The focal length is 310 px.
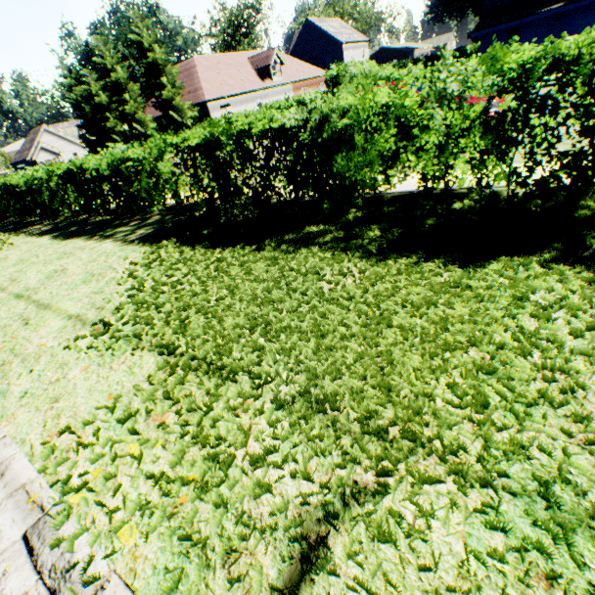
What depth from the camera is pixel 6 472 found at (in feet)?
8.06

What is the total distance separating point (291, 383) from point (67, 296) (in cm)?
485

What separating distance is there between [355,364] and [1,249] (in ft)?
40.7

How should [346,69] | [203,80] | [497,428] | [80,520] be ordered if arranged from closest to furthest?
[497,428] < [80,520] < [346,69] < [203,80]

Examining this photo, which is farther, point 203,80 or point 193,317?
point 203,80

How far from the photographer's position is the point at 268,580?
1535 millimetres

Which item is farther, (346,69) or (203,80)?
(203,80)

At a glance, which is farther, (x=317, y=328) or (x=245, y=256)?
(x=245, y=256)

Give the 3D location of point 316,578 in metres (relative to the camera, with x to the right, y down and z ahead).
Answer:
(0.09, 1.35, 1.50)

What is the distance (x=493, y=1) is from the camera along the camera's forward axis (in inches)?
1086

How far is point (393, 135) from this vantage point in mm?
7530

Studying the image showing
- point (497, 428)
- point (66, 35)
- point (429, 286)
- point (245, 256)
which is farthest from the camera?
point (66, 35)

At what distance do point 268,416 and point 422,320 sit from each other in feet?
5.05

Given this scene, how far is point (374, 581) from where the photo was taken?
1.45m

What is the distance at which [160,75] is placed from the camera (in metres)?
27.7

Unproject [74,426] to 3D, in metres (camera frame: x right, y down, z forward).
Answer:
(-1.94, 1.12, 2.72)

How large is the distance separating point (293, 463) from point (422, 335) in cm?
144

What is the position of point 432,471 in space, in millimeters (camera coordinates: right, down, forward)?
(767, 991, 1783)

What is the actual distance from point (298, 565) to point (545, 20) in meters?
41.0

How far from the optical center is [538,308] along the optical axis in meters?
2.51

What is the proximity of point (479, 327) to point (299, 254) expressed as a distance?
2567 millimetres

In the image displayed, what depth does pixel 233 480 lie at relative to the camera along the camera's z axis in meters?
1.95

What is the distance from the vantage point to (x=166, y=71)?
1103 inches
